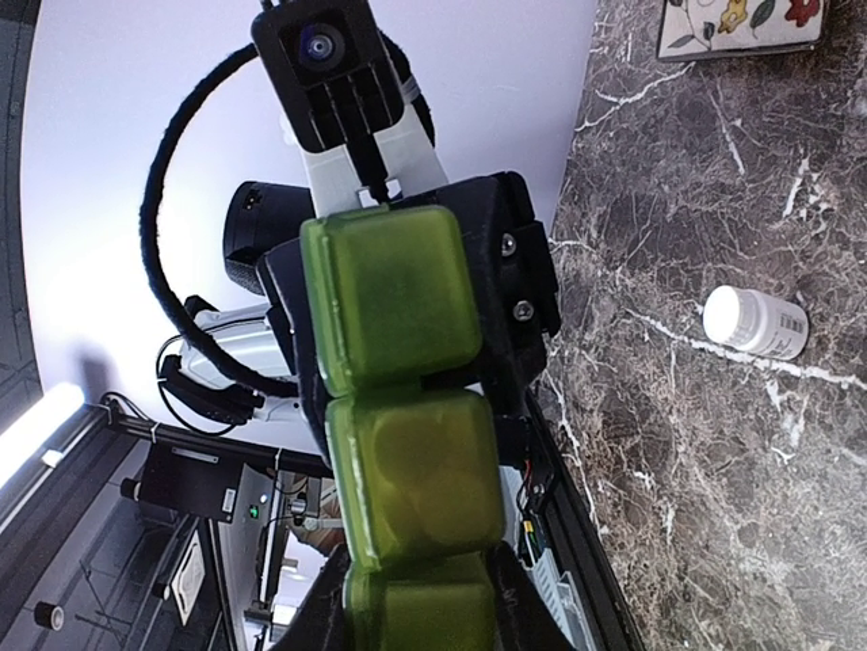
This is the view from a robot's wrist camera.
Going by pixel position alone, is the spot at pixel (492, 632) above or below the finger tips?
below
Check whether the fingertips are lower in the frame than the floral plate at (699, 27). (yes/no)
yes
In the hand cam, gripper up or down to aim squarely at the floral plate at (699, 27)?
up
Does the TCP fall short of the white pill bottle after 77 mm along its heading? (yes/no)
yes
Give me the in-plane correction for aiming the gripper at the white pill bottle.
158 mm right, 10 mm up
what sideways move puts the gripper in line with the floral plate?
226 mm right
